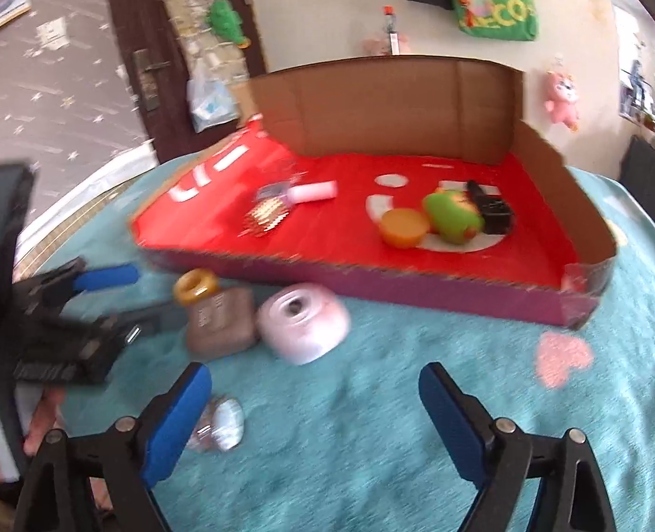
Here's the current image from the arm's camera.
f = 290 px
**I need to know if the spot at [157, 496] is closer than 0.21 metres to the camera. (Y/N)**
Y

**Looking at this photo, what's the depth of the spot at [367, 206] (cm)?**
Somewhere near 27 centimetres.

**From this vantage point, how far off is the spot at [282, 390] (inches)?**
6 inches from the camera.

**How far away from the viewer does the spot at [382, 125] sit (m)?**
Approximately 0.34 metres.

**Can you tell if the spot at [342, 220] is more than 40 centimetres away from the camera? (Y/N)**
N

